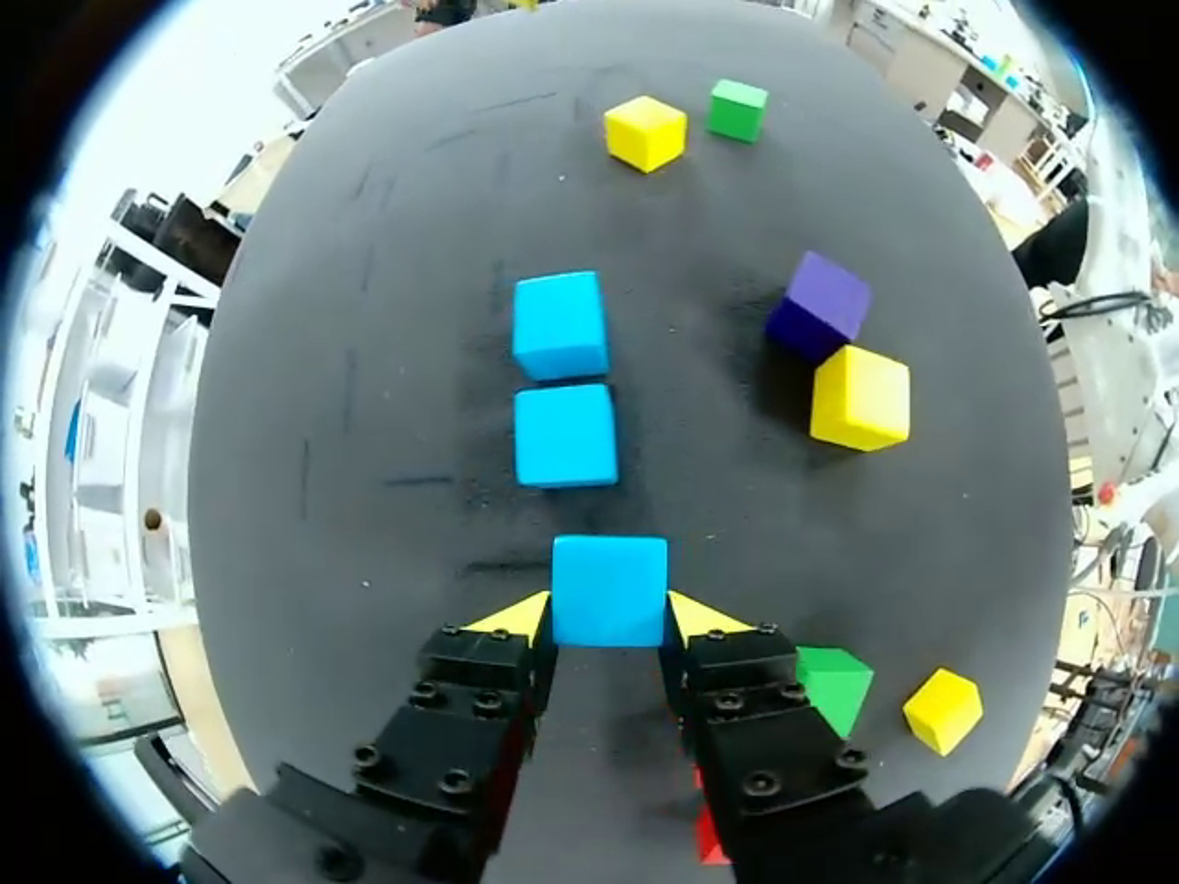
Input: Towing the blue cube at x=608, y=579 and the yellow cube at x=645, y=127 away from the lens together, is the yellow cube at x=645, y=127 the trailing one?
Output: no
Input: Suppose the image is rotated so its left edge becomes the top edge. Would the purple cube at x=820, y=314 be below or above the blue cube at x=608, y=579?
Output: below
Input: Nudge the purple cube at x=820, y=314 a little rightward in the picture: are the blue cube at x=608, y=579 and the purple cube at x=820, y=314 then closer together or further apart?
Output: further apart
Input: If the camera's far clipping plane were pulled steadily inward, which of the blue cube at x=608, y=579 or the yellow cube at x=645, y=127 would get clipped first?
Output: the yellow cube
